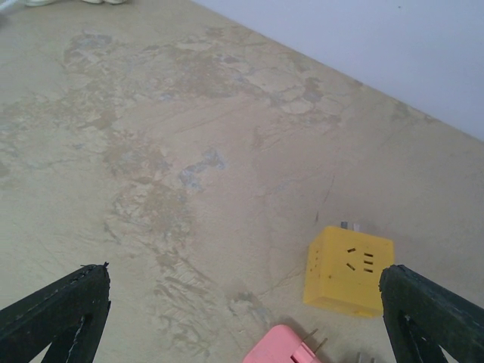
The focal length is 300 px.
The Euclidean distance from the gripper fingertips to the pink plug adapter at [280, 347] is 182 millimetres.
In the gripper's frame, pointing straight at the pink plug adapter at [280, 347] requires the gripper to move down.
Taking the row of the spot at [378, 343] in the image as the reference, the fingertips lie above it.
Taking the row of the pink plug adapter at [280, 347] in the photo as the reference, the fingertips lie above it.
